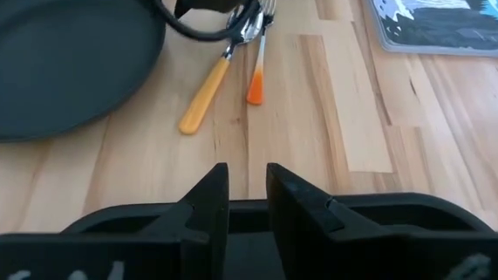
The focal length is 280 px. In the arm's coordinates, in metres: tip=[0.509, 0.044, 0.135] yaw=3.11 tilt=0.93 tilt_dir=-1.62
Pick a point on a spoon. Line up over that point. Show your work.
Spoon: pixel (204, 97)
Where the gripper would land: (233, 241)
Error right in the picture ~ -0.027 m
Error up in the picture ~ 0.137 m
Picture right, in the arm's axes = (cos(yaw), sin(yaw)) = (cos(3.11), sin(3.11)) = (-1.000, 0.032)
Picture up, in the arm's axes = (-sin(yaw), cos(yaw)) = (-0.032, -1.000)
Move = error right * picture right + error up * picture up = -0.027 * (-1.000, 0.032) + 0.137 * (-0.032, -1.000) = (0.023, -0.138) m
New position = tip + move = (0.509, 0.044) + (0.023, -0.138) = (0.532, -0.094) m
Distance to move = sqrt(0.023**2 + (-0.138)**2) = 0.140 m
Already lined up (within 0.02 m)? 0.140 >= 0.02, so no
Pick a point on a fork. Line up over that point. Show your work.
Fork: pixel (254, 84)
Where the gripper would land: (233, 241)
Error right in the picture ~ 0.024 m
Error up in the picture ~ 0.156 m
Picture right, in the arm's axes = (cos(yaw), sin(yaw)) = (cos(3.11), sin(3.11)) = (-1.000, 0.032)
Picture up, in the arm's axes = (-sin(yaw), cos(yaw)) = (-0.032, -1.000)
Move = error right * picture right + error up * picture up = 0.024 * (-1.000, 0.032) + 0.156 * (-0.032, -1.000) = (-0.029, -0.155) m
New position = tip + move = (0.509, 0.044) + (-0.029, -0.155) = (0.480, -0.111) m
Distance to move = sqrt((-0.029)**2 + (-0.155)**2) = 0.158 m
Already lined up (within 0.02 m)? 0.158 >= 0.02, so no
